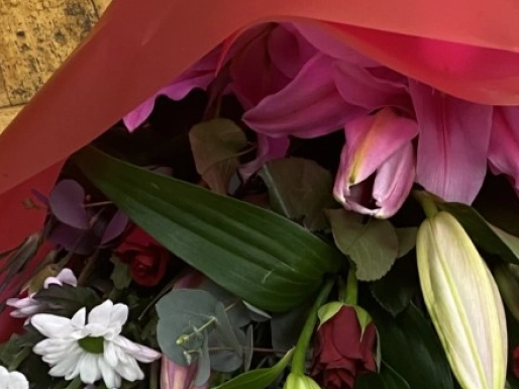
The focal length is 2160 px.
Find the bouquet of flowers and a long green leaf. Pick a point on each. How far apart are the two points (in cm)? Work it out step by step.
Bouquet of flowers: at (330, 360), depth ≈ 113.9 cm
Long green leaf: at (217, 232), depth ≈ 116.7 cm
Difference in the image plane ≈ 9.2 cm
Depth difference = 116.7 − 113.9 = 2.8 cm
Distance = √(difference in the image plane² + depth difference²) = √(9.2² + 2.8²) = 9.6 cm
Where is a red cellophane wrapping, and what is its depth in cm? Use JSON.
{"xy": [456, 51], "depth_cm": 110.3}
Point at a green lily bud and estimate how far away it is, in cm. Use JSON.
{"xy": [463, 308], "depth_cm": 114.6}
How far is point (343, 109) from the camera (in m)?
1.169
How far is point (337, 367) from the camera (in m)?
1.138
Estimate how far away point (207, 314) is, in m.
1.173
